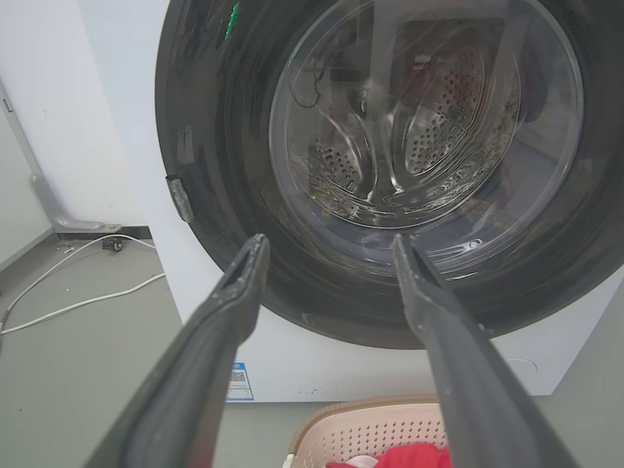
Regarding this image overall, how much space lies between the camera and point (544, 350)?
491 mm

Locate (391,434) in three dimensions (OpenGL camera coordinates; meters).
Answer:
(0.123, -0.312, -0.490)

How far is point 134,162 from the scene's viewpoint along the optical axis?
1.188 ft

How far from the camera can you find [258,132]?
326 mm

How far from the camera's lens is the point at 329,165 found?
0.402 metres

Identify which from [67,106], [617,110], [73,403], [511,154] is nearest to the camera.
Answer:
[617,110]

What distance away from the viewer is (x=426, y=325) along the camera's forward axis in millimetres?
77

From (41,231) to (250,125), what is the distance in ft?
4.032

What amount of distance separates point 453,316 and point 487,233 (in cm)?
36.7

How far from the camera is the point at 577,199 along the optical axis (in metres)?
0.310

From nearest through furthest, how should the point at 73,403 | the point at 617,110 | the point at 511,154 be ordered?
the point at 617,110, the point at 511,154, the point at 73,403

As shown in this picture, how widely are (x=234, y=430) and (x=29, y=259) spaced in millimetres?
1070

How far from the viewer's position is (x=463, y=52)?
30.3 centimetres

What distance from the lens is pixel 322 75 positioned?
32.5 cm

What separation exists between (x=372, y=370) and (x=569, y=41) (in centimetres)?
51.4

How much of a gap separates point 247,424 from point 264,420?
3.3 centimetres

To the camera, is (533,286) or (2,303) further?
(2,303)

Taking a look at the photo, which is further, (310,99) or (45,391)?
(45,391)

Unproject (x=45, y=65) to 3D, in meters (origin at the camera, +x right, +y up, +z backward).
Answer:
(-0.733, 0.462, -0.883)

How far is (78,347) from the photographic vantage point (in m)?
0.823

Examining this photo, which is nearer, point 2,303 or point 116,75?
point 116,75

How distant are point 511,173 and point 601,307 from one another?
0.275 meters

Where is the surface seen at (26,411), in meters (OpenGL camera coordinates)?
(-0.593, -0.370, -0.682)
